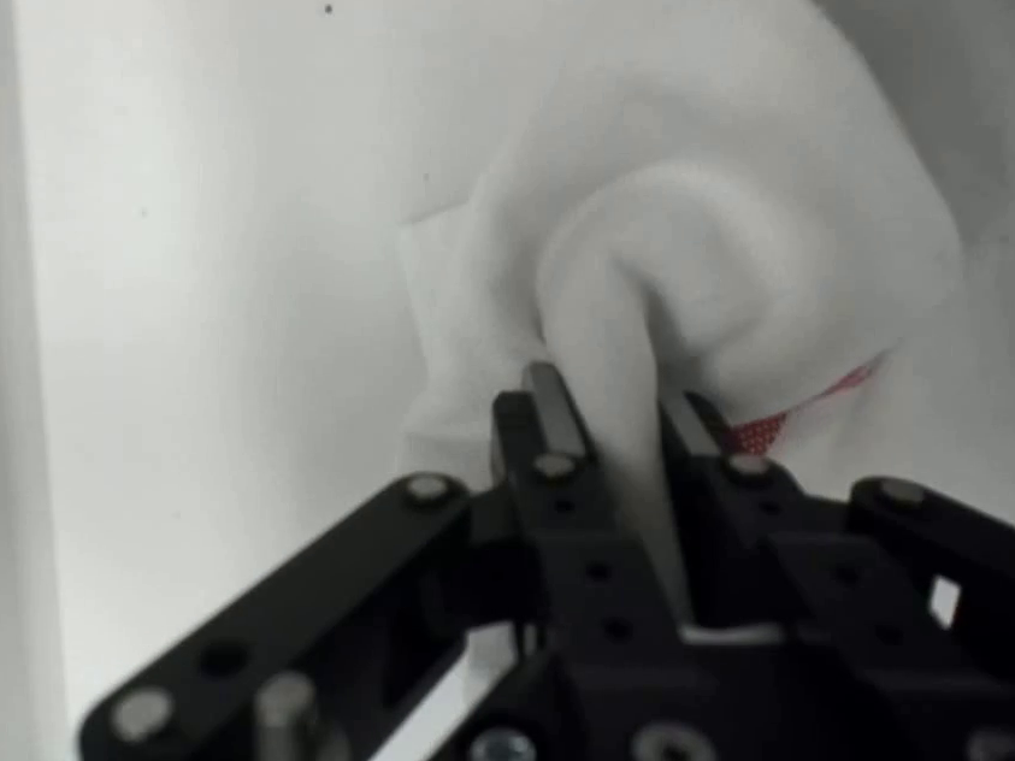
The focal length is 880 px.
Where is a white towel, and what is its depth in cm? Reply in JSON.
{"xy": [701, 229], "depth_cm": 14.9}
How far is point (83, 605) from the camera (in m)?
0.240
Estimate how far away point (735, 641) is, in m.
0.099
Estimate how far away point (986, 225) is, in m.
0.189
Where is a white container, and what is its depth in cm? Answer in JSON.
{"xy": [182, 84], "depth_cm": 19.8}
